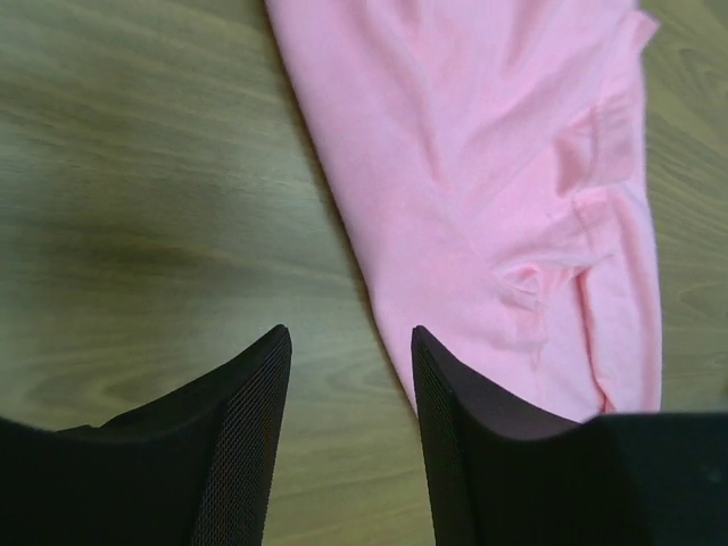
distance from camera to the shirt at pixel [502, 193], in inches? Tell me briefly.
Looks like 9.8 in.

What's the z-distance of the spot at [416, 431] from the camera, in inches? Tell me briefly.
Roughly 10.7 in.

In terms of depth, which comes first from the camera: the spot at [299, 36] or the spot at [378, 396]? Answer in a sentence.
It's the spot at [299, 36].

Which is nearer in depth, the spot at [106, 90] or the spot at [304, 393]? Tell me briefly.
The spot at [106, 90], it seems.

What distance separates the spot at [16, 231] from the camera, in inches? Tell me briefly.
Approximately 5.5 in.

